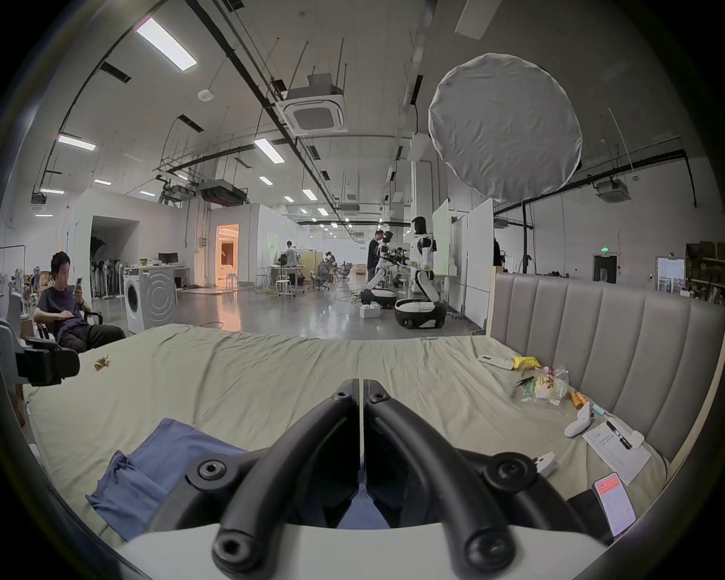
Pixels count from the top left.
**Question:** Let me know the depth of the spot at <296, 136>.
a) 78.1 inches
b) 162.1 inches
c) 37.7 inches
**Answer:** b)

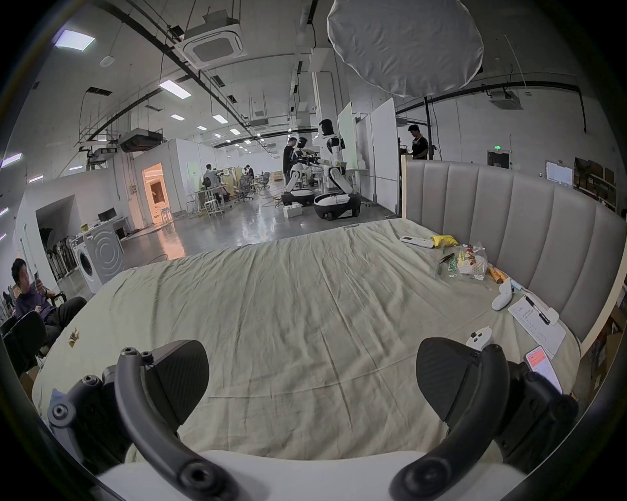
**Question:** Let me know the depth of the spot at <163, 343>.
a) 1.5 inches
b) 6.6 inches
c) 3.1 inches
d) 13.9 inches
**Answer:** d)

